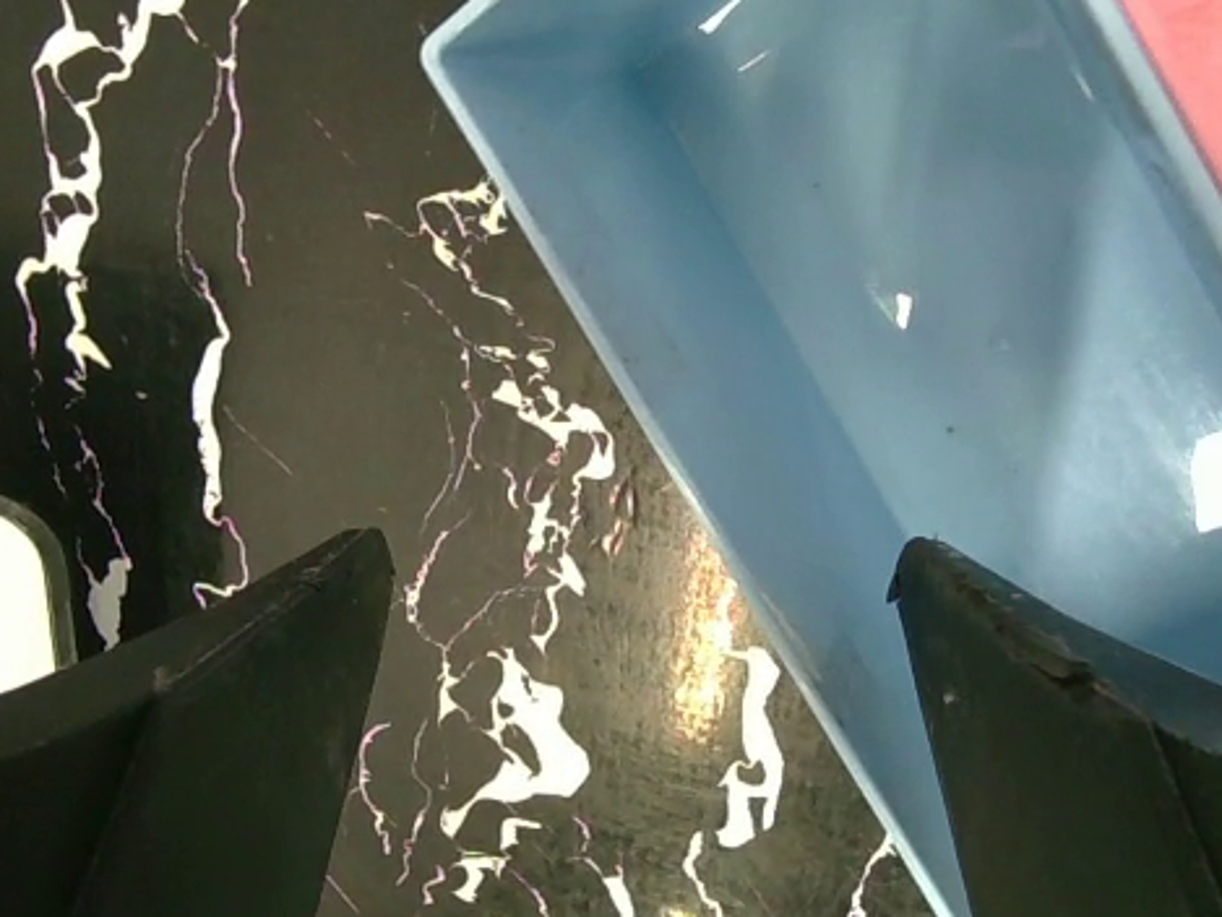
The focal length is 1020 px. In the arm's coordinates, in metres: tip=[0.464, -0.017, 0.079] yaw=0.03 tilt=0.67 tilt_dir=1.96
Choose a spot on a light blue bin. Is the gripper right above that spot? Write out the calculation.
Light blue bin: pixel (814, 105)
Spot straight below the gripper: (733, 441)
Offset right in the image ≈ 0.014 m
Offset up in the image ≈ 0.066 m
Image right, in the arm's axes = (cos(yaw), sin(yaw)) = (cos(0.03), sin(0.03)) = (1.000, 0.030)
Image up, in the arm's axes = (-sin(yaw), cos(yaw)) = (-0.030, 1.000)
Move = offset right × image right + offset up × image up = 0.014 × (1.000, 0.030) + 0.066 × (-0.030, 1.000) = (0.012, 0.066) m
Goal = tip + move = (0.464, -0.017) + (0.012, 0.066) = (0.476, 0.049) m
Distance to move = √(0.012² + 0.066²) = 0.067 m
Lined up (within 0.02 m)? 0.067 ≥ 0.02, so no
